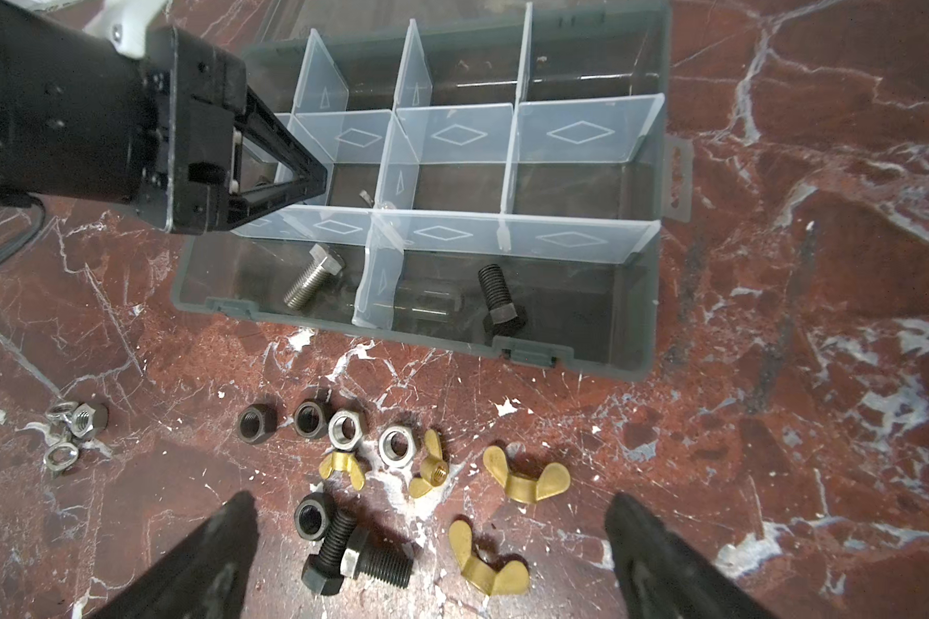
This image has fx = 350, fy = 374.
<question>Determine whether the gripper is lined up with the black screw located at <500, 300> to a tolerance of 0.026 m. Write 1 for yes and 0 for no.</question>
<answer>0</answer>
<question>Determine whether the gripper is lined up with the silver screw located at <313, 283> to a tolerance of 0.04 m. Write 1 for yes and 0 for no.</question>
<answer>0</answer>
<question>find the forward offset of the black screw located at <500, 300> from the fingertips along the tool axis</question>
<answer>0.132 m.</answer>
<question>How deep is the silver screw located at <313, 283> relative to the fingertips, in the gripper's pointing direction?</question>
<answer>0.177 m.</answer>
